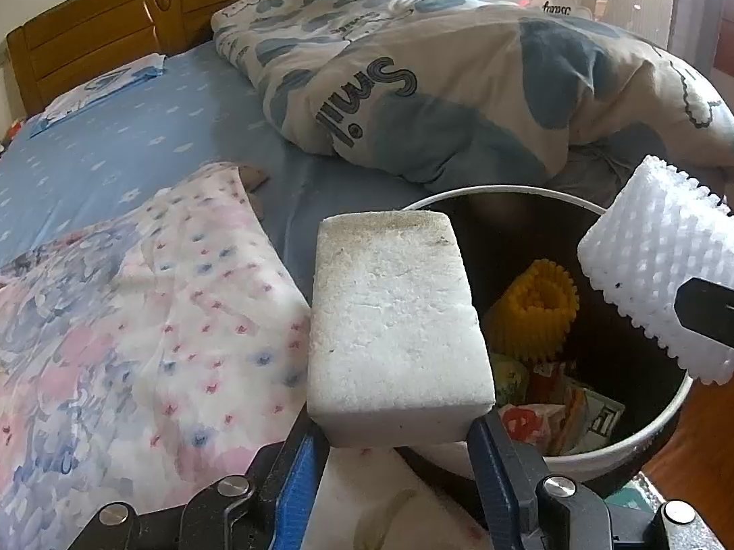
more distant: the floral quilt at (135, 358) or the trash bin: The trash bin
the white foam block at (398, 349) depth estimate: 11.0 centimetres
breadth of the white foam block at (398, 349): 4.7 centimetres
